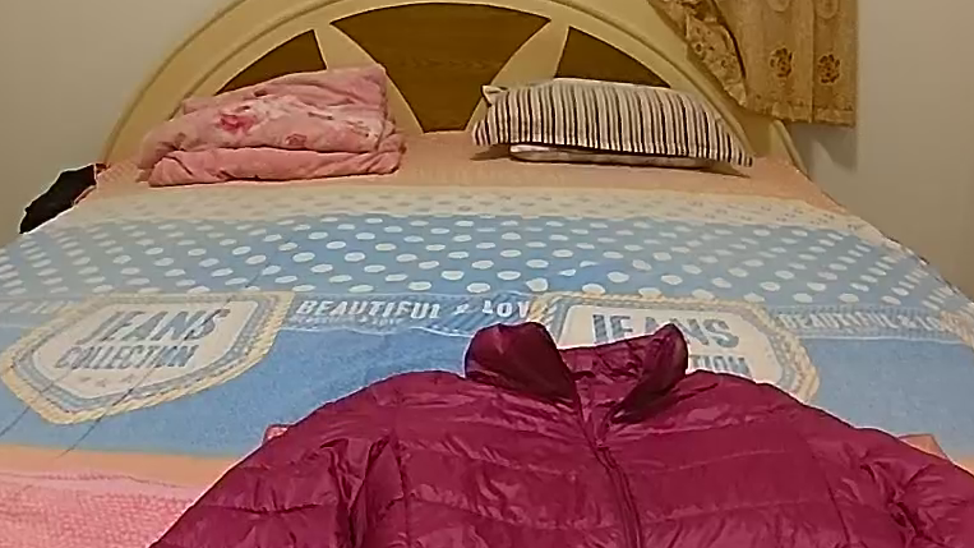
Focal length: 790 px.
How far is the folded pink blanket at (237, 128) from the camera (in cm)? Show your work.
Actual size ≈ 53.1 cm
Endpoints: (146, 134), (392, 119)
Size in pixels = sqrt((392 - 146)^2 + (134 - 119)^2) = 246 px
Depth = focal length * actual size / size in pixels = 790 * 53.1 / 246 = 170.5 cm
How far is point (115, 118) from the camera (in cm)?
202.0
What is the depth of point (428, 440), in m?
0.537
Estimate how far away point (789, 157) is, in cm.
178.3
